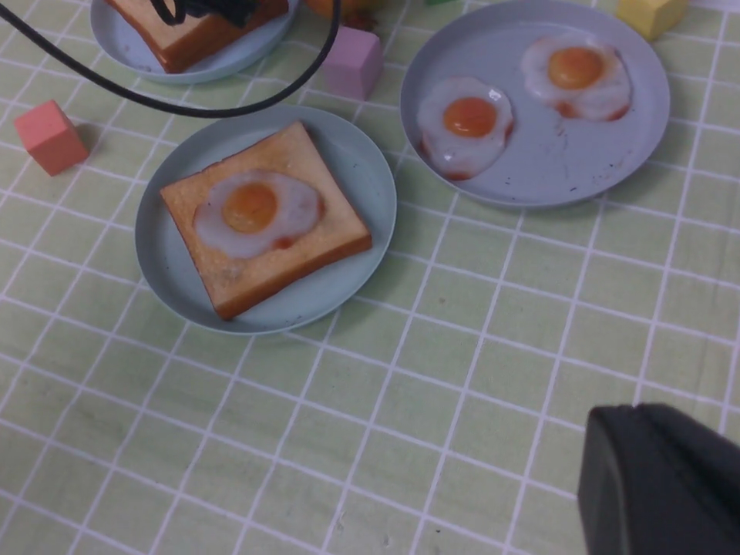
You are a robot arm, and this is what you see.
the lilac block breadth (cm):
4.2
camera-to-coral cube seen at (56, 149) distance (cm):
53.4
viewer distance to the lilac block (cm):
51.5
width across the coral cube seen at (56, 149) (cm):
3.8
